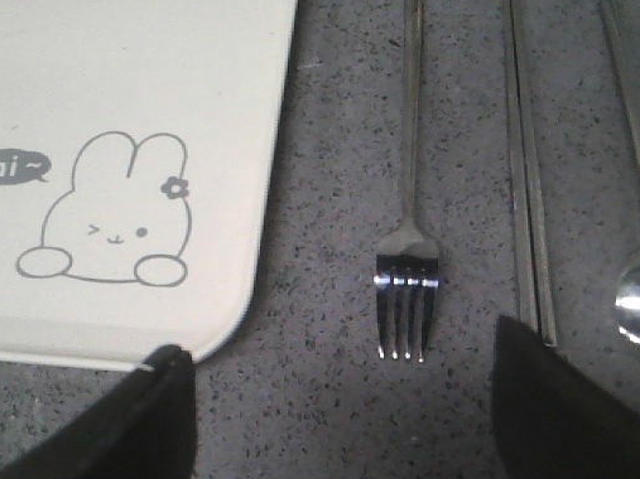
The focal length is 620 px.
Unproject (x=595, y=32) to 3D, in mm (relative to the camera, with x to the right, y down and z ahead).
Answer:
(133, -100, 296)

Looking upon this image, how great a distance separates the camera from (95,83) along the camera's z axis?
29.1 cm

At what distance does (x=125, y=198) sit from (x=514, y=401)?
20.1cm

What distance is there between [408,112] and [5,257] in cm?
17.9

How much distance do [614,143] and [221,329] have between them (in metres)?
0.185

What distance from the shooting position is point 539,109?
0.278 meters

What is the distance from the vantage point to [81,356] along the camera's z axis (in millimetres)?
236

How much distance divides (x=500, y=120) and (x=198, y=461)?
0.188m

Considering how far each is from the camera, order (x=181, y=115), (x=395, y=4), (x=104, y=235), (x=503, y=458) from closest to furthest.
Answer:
(x=503, y=458) < (x=104, y=235) < (x=181, y=115) < (x=395, y=4)

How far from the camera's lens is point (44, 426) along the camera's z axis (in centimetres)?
22.8

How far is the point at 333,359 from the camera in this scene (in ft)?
0.767

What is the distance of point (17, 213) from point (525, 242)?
0.210 metres

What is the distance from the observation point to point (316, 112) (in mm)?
281

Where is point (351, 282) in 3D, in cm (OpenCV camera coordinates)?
(1.3, 1.7, 24.6)

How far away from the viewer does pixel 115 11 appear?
0.310 meters

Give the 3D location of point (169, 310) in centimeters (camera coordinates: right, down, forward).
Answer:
(-5.8, 2.7, 24.3)

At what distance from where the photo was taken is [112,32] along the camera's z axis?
0.304m

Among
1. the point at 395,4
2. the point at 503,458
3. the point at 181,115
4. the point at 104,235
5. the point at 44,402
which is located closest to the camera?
the point at 503,458

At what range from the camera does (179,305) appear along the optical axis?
0.244 meters

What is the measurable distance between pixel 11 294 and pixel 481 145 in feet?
0.664

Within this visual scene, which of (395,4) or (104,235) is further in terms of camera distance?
(395,4)

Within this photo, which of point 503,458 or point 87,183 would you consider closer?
point 503,458

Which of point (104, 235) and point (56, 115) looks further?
point (56, 115)
